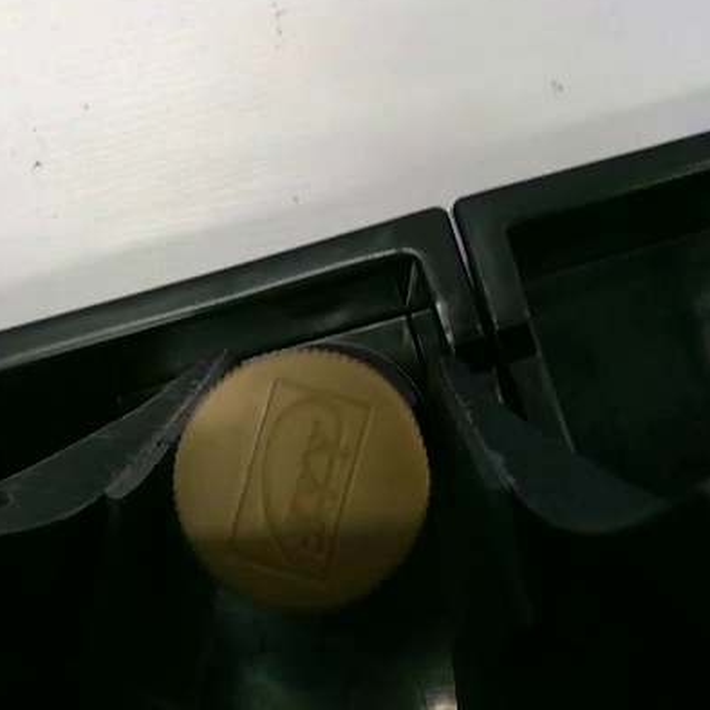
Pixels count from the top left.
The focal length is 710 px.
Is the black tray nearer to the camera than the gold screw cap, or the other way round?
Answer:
Pretty sure it's the gold screw cap.
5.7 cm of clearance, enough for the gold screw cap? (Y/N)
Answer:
Y
